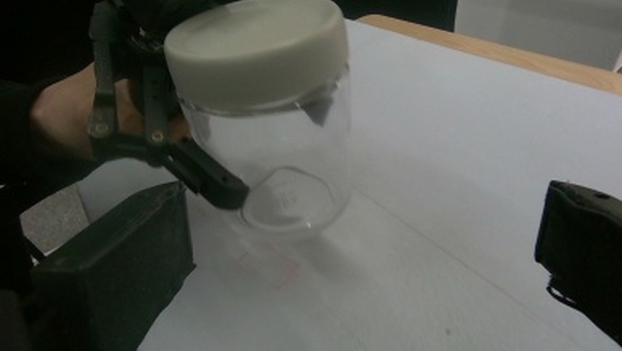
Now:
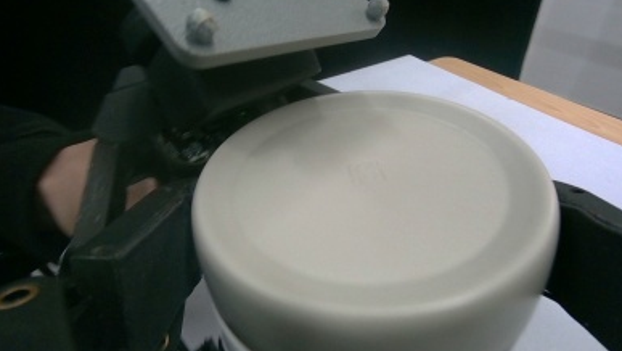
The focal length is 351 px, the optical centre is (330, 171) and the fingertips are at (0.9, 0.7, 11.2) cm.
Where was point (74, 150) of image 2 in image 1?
[55, 86]
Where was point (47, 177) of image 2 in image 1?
[37, 108]
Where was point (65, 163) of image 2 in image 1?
[50, 94]
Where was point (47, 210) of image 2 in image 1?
[44, 131]
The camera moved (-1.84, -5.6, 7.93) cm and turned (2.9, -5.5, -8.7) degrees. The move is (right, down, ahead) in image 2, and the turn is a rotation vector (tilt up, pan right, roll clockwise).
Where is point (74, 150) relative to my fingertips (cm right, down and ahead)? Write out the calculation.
In image 1: (55, 86)
Lens distortion: small
With the camera's turn undone = (55, 86) rotated by (-2.9, 5.5, 8.7) degrees = (122, 74)
Parallax in y = 74 − 150 = -76 px
Pixels from centre = 74 − 171 = -97 px
Depth = (focal length × move down − pixels from centre × move ahead) / parallax = (351 × (-5.6) − (-97) × 7.93) / (-76) = (-1965.6 − (-769.21)) / (-76) = -1196.39 / (-76) = 15.7 cm
Right of the camera ≈ -11.6 cm
Down from the camera ≈ -1.0 cm
From the fingertips = (right, down, depth) − fingertips = (-11.6, -1.0, 15.7) − (0.9, 0.7, 11.2) = (-12.5, -1.7, 4.5) cm
Between the fingers? no
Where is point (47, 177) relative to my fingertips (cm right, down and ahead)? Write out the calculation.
In image 1: (37, 108)
Lens distortion: small
With the camera's turn undone = (37, 108) rotated by (-2.9, 5.5, 8.7) degrees = (103, 92)
Parallax in y = 92 − 177 = -85 px
Pixels from centre = 92 − 171 = -79 px
Depth = (focal length × move down − pixels from centre × move ahead) / parallax = (351 × (-5.6) − (-79) × 7.93) / (-85) = (-1965.6 − (-626.47)) / (-85) = -1339.13 / (-85) = 15.8 cm
Right of the camera ≈ -12.9 cm
Down from the camera ≈ 0.3 cm
From the fingertips = (right, down, depth) − fingertips = (-12.9, 0.3, 15.8) − (0.9, 0.7, 11.2) = (-13.8, -0.4, 4.6) cm
Between the fingers? no
